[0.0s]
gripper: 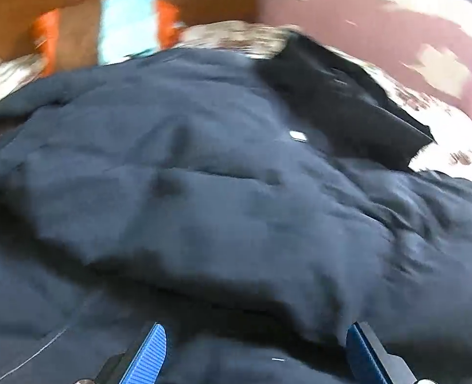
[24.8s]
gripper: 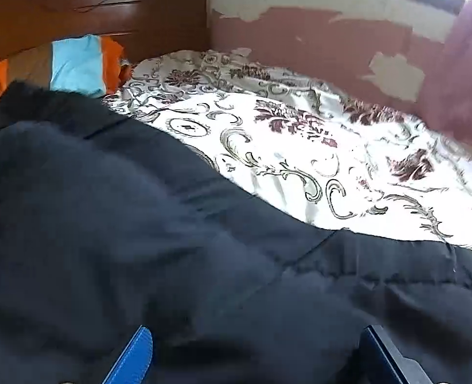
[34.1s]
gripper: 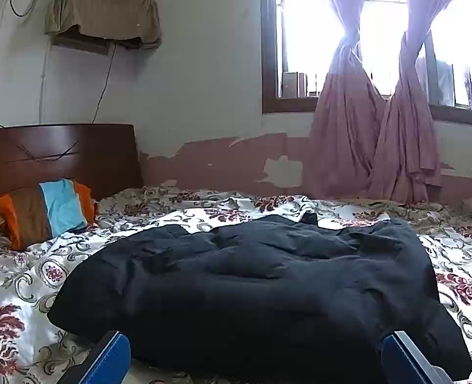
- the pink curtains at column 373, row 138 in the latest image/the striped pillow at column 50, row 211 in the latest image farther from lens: The pink curtains
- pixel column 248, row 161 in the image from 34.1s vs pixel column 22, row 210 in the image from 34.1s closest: Pixel column 22, row 210 in the image from 34.1s
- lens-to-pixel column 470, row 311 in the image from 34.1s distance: 14.9 inches
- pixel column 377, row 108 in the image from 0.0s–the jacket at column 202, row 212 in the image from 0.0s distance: 11.1 inches
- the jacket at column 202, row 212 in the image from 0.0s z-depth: 9.5 inches
